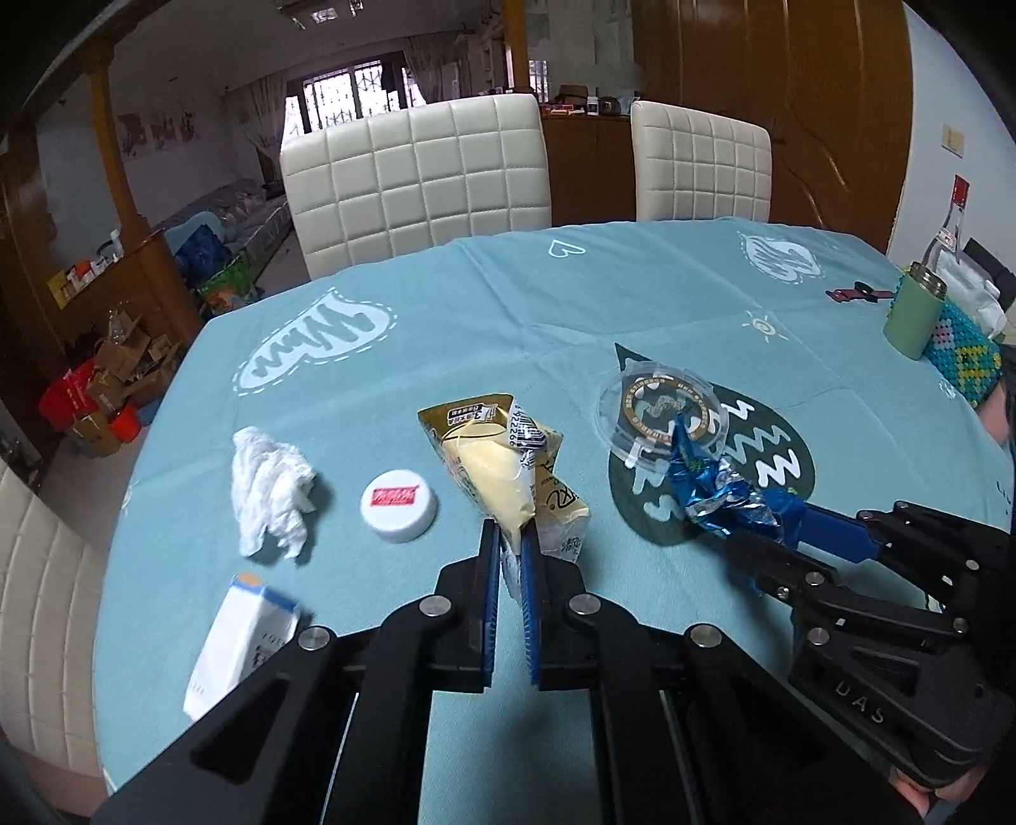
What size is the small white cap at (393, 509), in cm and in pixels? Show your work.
Physical size ≈ 3.7 cm
Endpoints: (370, 527), (427, 484)
Size in the image = √((427 − 370)² + (527 − 484)²) = 71 px
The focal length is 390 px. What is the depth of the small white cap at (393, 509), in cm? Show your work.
Depth = focal length × physical size ÷ size in the image = 390 × 3.7 ÷ 71 = 20.3 cm
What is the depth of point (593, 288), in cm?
34.8
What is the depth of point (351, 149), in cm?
41.6
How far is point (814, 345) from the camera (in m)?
0.282
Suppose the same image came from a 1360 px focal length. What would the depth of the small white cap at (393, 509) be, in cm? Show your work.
Depth = focal length × physical size ÷ size in the image = 1360 × 3.7 ÷ 71 = 70.9 cm
